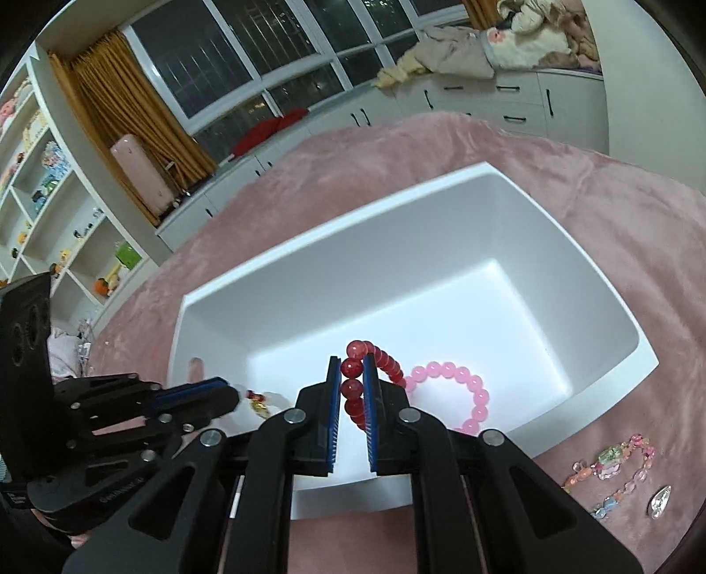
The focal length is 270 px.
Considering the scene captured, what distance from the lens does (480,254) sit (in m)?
0.231

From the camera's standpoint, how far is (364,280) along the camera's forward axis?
229 millimetres

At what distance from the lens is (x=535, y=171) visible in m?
0.282

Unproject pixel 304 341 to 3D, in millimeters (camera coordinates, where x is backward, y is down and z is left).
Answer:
(-268, 49, 49)

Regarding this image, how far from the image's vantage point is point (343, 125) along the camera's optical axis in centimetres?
146.3

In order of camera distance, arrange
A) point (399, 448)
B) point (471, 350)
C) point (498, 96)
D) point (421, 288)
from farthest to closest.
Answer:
point (498, 96) > point (421, 288) > point (471, 350) > point (399, 448)

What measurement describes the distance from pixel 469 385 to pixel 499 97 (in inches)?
57.09

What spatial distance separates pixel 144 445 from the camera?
8.2 cm

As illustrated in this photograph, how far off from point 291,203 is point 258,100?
1.935 metres

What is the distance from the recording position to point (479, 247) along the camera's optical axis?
0.225 meters

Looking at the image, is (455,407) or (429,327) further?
(429,327)

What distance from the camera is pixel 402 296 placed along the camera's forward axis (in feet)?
0.825

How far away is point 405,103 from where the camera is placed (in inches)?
58.30

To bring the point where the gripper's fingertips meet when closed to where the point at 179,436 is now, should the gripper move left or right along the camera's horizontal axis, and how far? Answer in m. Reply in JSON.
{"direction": "left", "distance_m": 0.089}

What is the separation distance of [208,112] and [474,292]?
2.145m

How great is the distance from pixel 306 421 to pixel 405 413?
0.102 ft

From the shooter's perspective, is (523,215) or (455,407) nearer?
(523,215)

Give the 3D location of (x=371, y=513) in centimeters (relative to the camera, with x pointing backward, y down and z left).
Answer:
(-14.6, 15.8, -1.3)

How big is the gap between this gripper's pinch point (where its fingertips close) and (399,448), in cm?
6.1

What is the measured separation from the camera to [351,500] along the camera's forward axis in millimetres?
86

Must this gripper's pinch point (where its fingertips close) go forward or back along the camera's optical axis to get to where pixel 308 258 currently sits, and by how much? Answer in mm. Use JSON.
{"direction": "forward", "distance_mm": 72}

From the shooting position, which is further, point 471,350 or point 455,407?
point 471,350

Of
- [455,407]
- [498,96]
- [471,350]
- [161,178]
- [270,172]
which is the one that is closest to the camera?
[455,407]

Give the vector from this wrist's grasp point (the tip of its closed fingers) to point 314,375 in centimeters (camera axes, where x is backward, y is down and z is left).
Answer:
(-11.3, 4.1, 3.7)

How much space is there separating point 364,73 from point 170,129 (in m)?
1.735

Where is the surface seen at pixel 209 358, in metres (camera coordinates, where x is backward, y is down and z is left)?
(-0.220, 0.061, 0.133)

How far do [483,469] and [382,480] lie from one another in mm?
46
